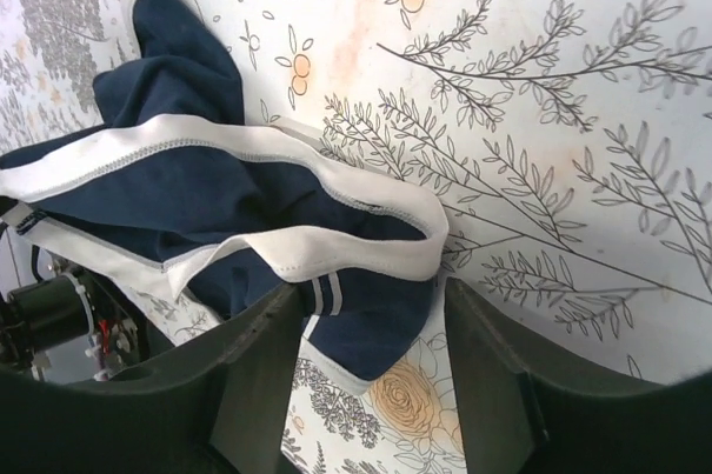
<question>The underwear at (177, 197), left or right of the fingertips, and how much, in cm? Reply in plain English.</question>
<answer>Around 7.1 centimetres left.</answer>
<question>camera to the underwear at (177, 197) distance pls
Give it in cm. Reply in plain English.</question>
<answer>Roughly 16.7 centimetres from the viewpoint.</answer>
